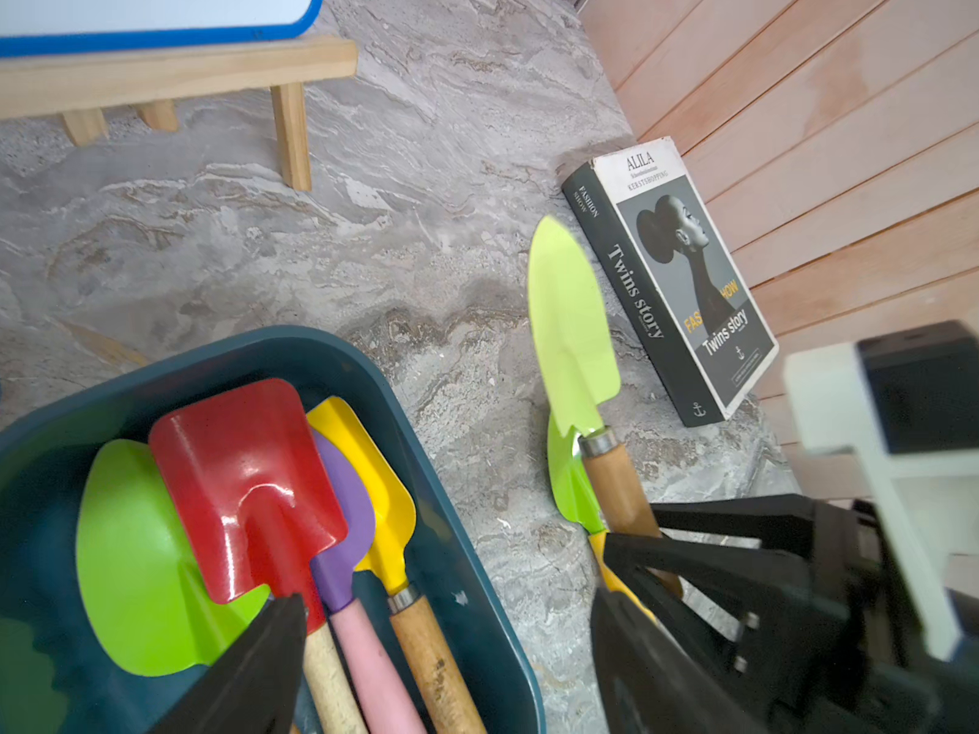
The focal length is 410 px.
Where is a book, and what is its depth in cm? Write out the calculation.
Position in the image: (632, 194)
Opposite edges: (610, 153), (740, 402)
Size in the image = √((740 - 610)² + (402 - 153)²) = 281 px
True size ≈ 27.0 cm
Depth = focal length · true size / size in the image = 410 · 27.0 / 281 = 39.4 cm
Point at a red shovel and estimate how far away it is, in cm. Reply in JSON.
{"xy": [232, 447], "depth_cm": 19.6}
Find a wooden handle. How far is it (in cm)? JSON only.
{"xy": [453, 709], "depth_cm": 20.4}
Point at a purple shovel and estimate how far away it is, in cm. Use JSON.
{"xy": [367, 659], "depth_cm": 21.1}
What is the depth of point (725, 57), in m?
0.479
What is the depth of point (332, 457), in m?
0.222
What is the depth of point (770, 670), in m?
0.154
